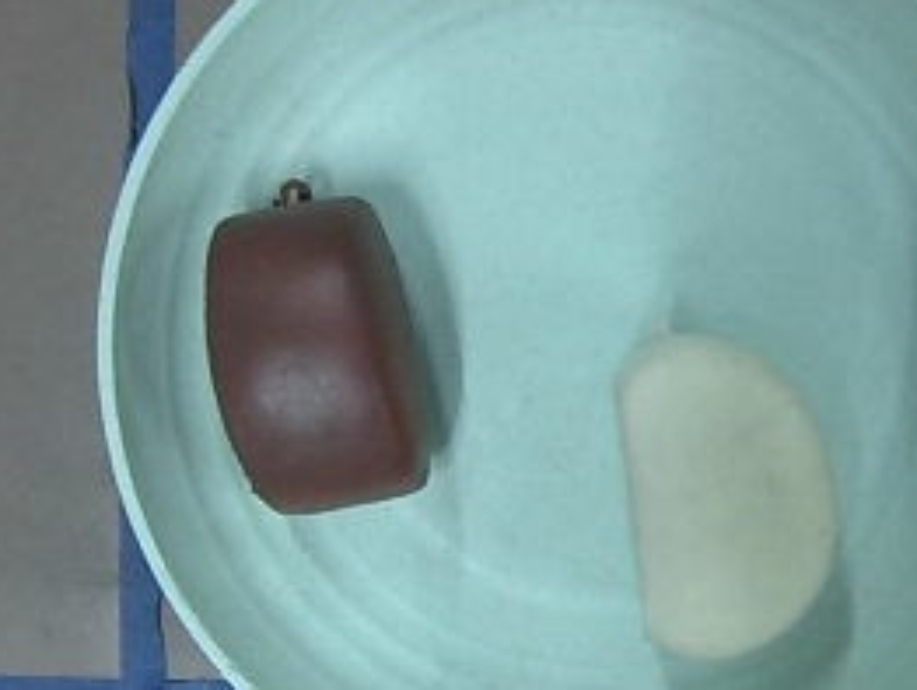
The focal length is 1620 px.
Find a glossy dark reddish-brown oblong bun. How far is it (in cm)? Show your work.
Pixel: (313, 345)
Opposite edges: (281, 196), (343, 505)
Size in the image = sqrt((343 - 281)^2 + (505 - 196)^2) = 315 px
Physical size ≈ 6.3 cm
Depth = focal length * physical size / size in the image = 1620 * 6.3 / 315 = 32.4 cm
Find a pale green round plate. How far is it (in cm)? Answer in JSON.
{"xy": [631, 96], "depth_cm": 34.3}
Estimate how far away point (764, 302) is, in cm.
34.7
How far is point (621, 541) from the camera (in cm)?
35.4
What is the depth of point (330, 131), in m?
0.343
